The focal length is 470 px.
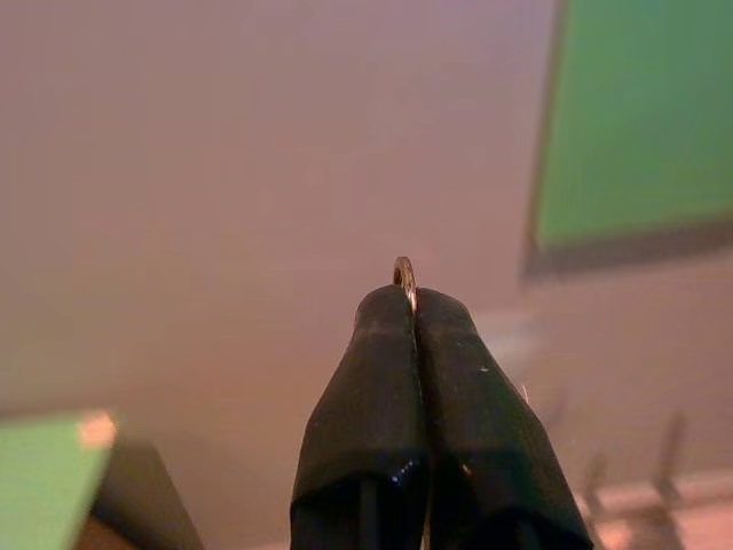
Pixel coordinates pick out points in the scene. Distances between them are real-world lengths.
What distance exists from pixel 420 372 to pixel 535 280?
36.8 cm

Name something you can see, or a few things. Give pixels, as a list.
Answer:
- thin metal key ring [406,272]

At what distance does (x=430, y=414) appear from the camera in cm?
6.2

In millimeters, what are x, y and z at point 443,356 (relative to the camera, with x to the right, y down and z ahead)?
(11, 12, 69)

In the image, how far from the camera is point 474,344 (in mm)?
73

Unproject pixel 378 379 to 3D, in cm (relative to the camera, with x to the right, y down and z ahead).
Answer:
(0.1, 1.4, 6.3)

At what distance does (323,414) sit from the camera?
6.2 centimetres

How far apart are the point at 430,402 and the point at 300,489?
0.020 metres

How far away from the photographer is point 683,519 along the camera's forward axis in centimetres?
74.6

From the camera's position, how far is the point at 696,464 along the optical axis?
74.5 cm

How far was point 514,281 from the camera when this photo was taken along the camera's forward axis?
0.409m

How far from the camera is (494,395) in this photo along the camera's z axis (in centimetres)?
6.2

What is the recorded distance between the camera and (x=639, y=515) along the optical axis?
75.7cm
